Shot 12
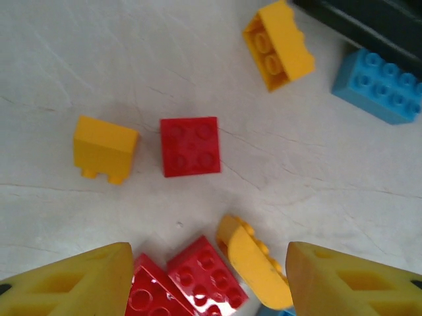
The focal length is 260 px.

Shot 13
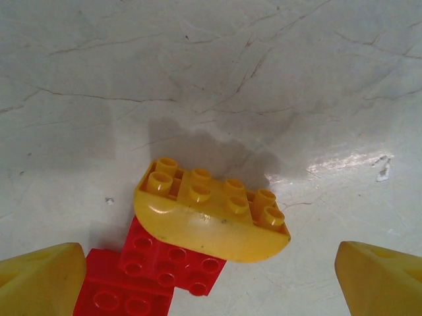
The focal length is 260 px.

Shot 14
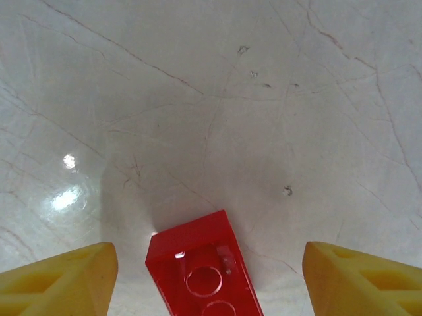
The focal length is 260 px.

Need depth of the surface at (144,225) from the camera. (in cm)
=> Close to 10.9 centimeters.
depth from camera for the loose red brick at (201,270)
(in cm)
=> It's 8.9 centimeters away.
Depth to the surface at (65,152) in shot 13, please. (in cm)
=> 12.4 centimeters or so.
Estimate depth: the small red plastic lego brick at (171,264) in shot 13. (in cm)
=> I'd say 12.3 centimeters.
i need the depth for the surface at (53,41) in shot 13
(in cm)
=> Maybe 10.6 centimeters.
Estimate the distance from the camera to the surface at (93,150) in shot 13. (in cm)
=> 12.4 centimeters or so.
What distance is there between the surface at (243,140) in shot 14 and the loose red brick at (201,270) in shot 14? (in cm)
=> About 5.2 centimeters apart.
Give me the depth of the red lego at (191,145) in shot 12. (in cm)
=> It's roughly 13.9 centimeters from the lens.
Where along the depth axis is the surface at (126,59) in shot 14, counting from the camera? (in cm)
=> That's 9.6 centimeters.
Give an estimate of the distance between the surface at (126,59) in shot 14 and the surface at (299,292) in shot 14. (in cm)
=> That's roughly 12.8 centimeters.
